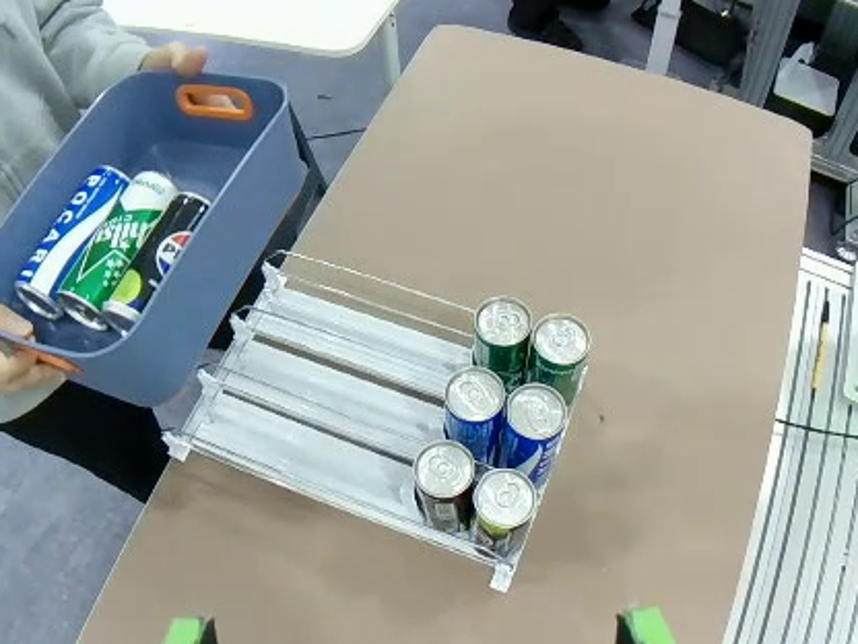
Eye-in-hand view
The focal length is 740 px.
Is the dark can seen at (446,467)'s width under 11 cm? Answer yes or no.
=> Yes
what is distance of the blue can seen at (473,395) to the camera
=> 62.2 cm
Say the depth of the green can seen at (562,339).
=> 64.1 cm
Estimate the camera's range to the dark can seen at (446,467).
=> 61.3 cm
